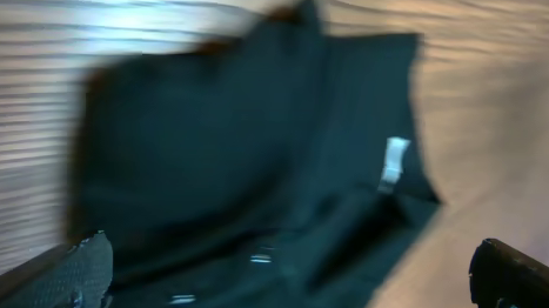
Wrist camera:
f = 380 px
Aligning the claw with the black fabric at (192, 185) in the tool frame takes 4.4 centimeters to the left and 2.8 centimeters down.
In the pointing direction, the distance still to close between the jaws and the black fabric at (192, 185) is 6.7 centimeters.
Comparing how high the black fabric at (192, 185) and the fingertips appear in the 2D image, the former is higher.
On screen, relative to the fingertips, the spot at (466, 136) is higher.
